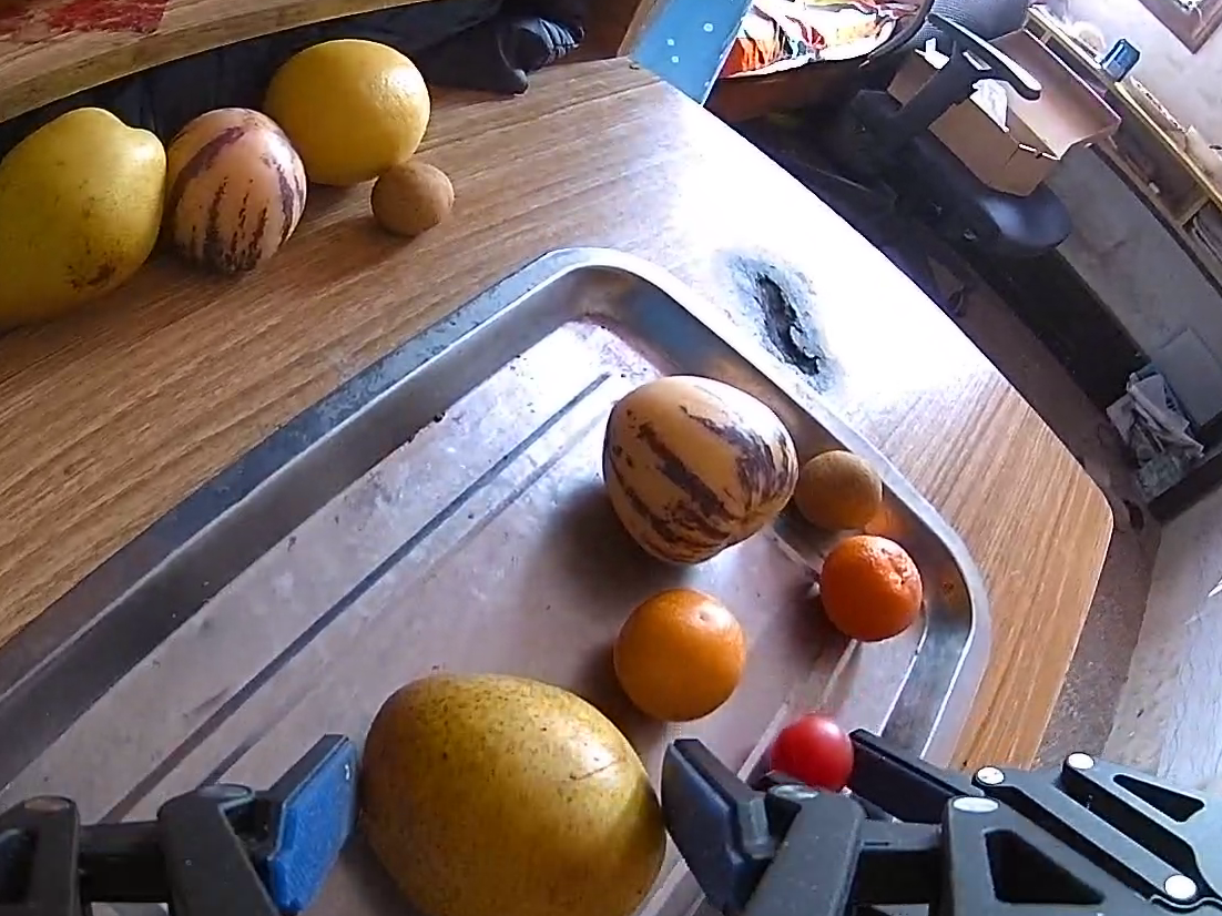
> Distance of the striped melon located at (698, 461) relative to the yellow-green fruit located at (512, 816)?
roughly 10.6 cm
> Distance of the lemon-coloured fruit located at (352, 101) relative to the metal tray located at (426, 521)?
roughly 14.4 cm
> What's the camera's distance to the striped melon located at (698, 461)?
Roughly 20.1 cm from the viewpoint.
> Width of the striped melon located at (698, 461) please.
About 5.1 cm across.
